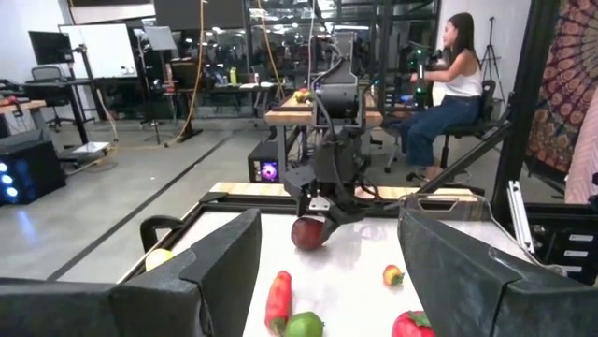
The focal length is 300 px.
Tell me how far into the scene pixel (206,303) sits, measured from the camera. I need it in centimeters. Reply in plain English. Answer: Seen from the camera, pixel (206,303) lies at a depth of 6.2 centimeters.
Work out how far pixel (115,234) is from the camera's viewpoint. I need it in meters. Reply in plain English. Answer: Pixel (115,234) has a depth from the camera of 2.323 meters.
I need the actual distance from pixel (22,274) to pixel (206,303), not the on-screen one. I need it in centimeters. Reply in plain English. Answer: Measured point to point, pixel (22,274) and pixel (206,303) are 263.8 centimeters apart.
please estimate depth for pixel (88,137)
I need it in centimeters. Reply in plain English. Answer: Pixel (88,137) lies at roughly 462.1 centimeters from the camera.
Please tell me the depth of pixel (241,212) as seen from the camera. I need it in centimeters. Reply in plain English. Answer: Pixel (241,212) is at a depth of 79.1 centimeters.
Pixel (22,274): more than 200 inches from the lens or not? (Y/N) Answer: N
